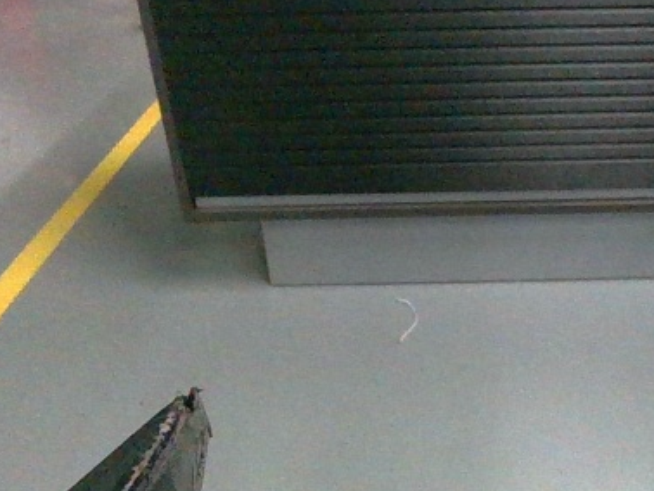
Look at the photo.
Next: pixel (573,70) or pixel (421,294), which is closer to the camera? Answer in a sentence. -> Pixel (573,70) is closer.
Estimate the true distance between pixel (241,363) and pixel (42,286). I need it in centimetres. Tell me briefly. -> About 44.7 centimeters.
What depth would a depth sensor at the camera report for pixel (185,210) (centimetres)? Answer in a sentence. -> That's 100.6 centimeters.
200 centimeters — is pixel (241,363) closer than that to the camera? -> Yep
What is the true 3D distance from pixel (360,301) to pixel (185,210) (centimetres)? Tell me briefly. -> 28.2 centimeters or so.
